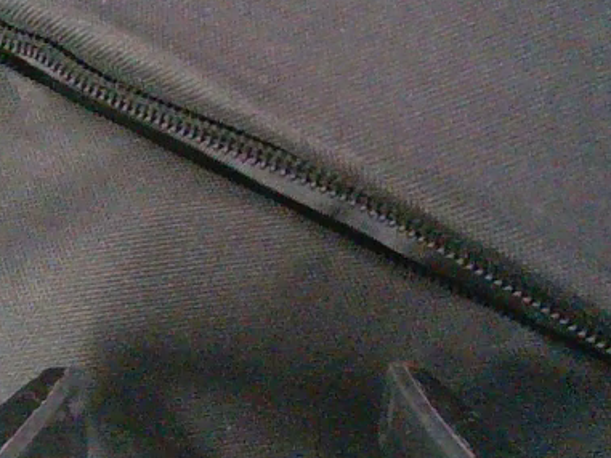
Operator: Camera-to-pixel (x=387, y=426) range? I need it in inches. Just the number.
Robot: 4
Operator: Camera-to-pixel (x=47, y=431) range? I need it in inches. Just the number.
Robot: 3
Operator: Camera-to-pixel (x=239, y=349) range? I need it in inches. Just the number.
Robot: 4
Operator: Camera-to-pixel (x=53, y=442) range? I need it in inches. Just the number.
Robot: 3
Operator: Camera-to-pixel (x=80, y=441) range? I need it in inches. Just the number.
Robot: 4
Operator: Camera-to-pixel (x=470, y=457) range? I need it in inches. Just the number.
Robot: 3
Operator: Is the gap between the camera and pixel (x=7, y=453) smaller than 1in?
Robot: nope
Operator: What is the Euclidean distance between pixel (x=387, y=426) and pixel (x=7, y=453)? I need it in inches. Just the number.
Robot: 2
